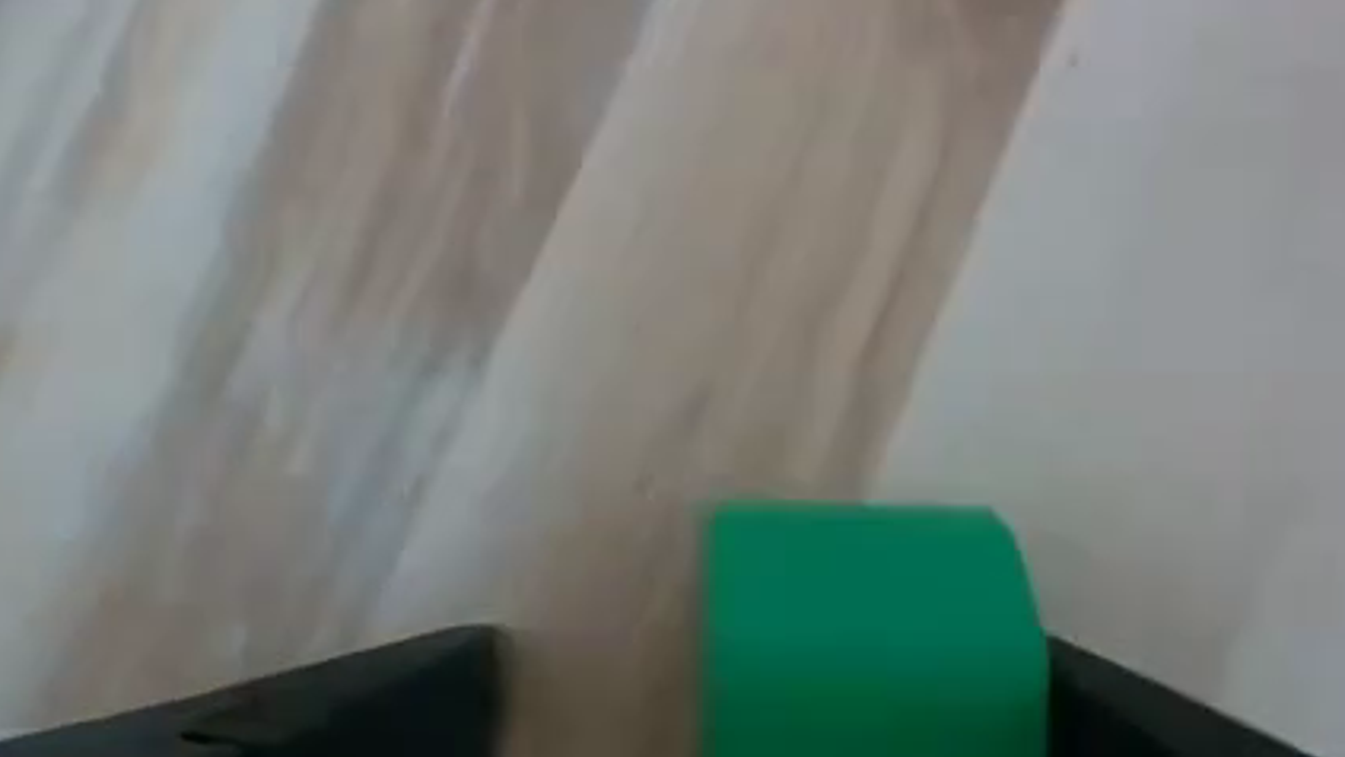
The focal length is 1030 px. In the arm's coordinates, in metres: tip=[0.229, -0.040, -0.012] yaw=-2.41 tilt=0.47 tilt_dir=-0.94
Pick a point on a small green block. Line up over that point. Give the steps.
Small green block: at (866, 682)
Going straight down, the gripper lands at: (738, 676)
Offset right in the picture ≈ 0.008 m
Offset up in the picture ≈ 0.000 m
Picture right, in the arm's axes = (cos(yaw), sin(yaw)) = (cos(-2.41), sin(-2.41)) = (-0.744, -0.668)
Picture up, in the arm's axes = (-sin(yaw), cos(yaw)) = (0.668, -0.744)
Move = offset right × picture right + offset up × picture up = 0.008 × (-0.744, -0.668) + 0.000 × (0.668, -0.744) = (-0.006, -0.005) m
New position = tip + move = (0.229, -0.040) + (-0.006, -0.005) = (0.223, -0.045) m
Distance to move = √((-0.006)² + (-0.005)²) = 0.008 m
Lined up to begin with (within 0.02 m)? 0.008 < 0.02, so yes
